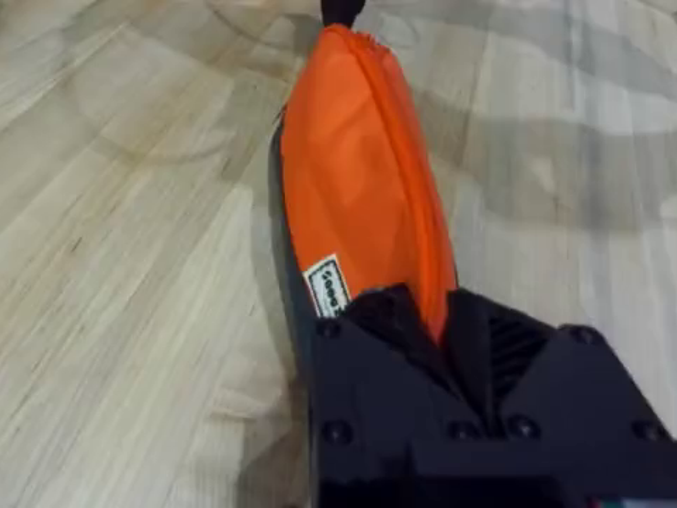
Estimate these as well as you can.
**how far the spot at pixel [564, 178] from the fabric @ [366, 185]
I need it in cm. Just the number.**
24.8

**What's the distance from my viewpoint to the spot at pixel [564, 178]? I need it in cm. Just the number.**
41.1

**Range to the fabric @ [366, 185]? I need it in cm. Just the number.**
22.5

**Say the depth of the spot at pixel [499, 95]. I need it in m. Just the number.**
0.459

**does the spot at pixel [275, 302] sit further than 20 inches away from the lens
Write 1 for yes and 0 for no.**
0

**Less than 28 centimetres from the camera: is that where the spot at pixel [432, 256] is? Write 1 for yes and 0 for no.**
1

